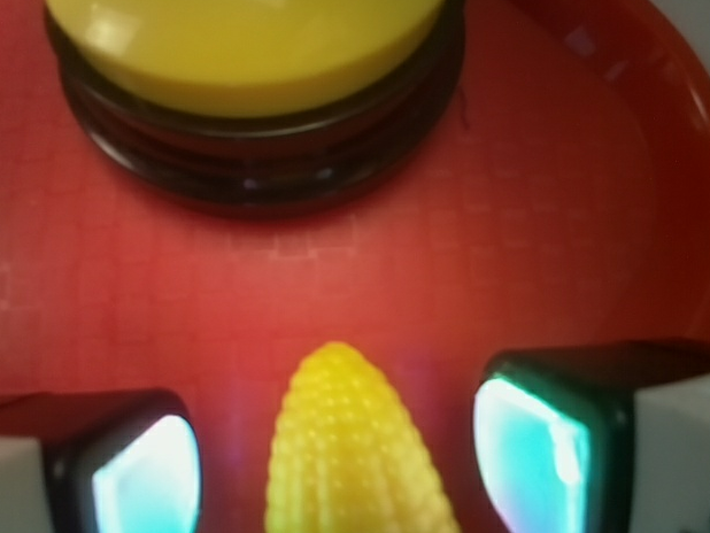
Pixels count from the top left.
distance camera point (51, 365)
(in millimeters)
70 mm
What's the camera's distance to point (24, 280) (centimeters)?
7.3 cm
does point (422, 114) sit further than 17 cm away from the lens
No
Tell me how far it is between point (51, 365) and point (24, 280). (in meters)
0.019 m
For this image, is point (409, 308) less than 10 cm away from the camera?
Yes
